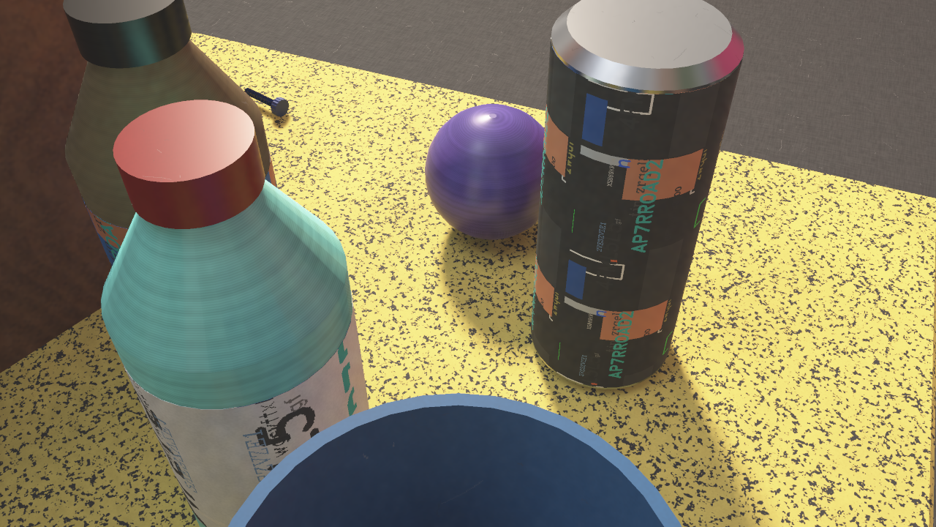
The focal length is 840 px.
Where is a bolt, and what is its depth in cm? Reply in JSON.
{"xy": [275, 104], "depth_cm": 42.7}
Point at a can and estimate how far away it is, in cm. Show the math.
Position in the image: (626, 179)
Edges: (540, 187), (707, 198)
Apparent span = √((707 − 540)² + (198 − 187)²) = 167 px
Actual span ≈ 5.1 cm
Distance = focal length × actual span / apparent span = 840 × 5.1 / 167 = 25.7 cm
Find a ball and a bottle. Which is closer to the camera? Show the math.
Ball: at (487, 171), depth ≈ 32.6 cm
Bottle: at (226, 305), depth ≈ 18.9 cm
Compare the depths: 18.9 < 32.6
Closer to the camera: bottle
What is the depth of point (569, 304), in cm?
28.0
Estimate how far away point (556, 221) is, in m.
0.263
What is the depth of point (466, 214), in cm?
33.6
